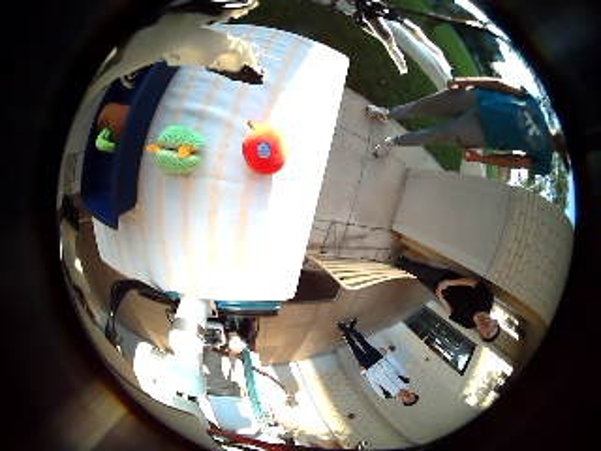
A string stretched from the spot at pixel (220,262) to the spot at pixel (429,200) would measure 1.680 m.
The camera sees the spot at pixel (340,194) at a depth of 1.205 m.
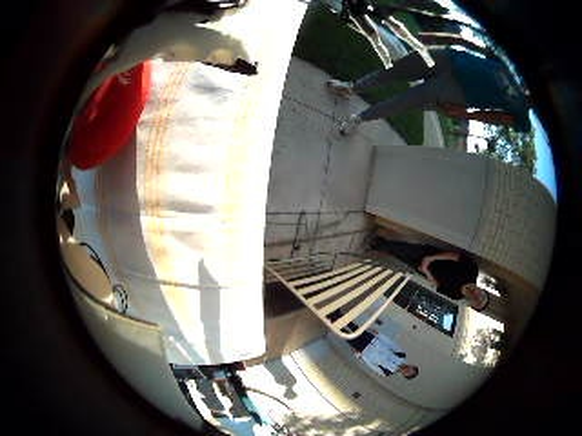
A string stretched from the spot at pixel (324,227) to the spot at pixel (381,160) would measure 0.955 m.
The camera sees the spot at pixel (295,247) at a depth of 1.086 m.
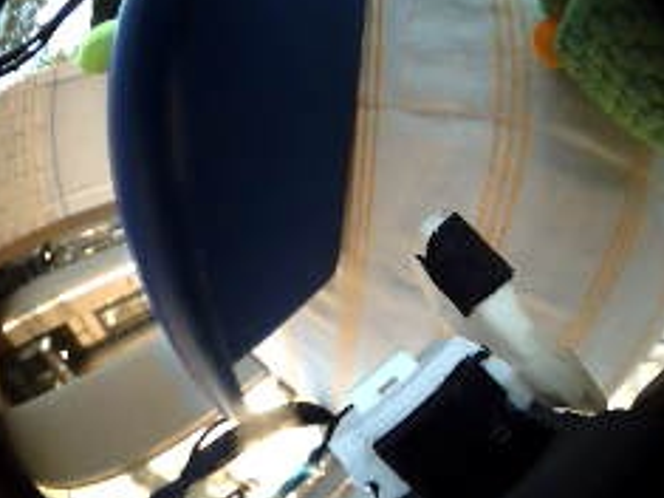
A string stretched from the spot at pixel (507,188) to the spot at pixel (346,321) would measure 0.127 m.
The camera sees the spot at pixel (484,137) at a depth of 0.064 m.
